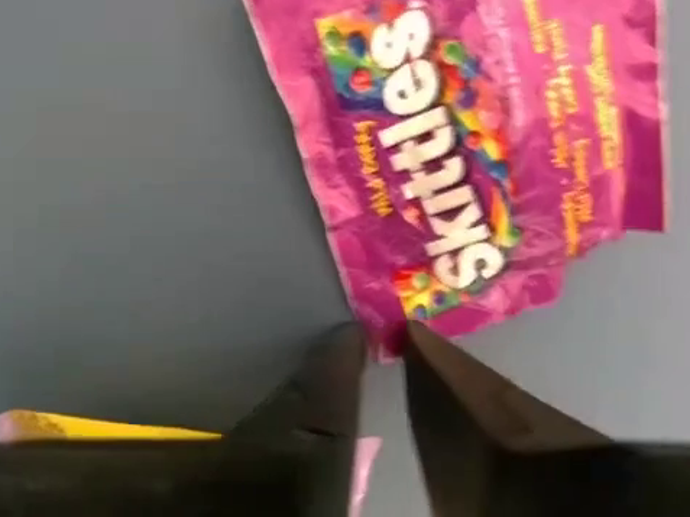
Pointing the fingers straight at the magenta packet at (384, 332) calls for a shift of 0.2 centimetres to the left and 0.6 centimetres up.
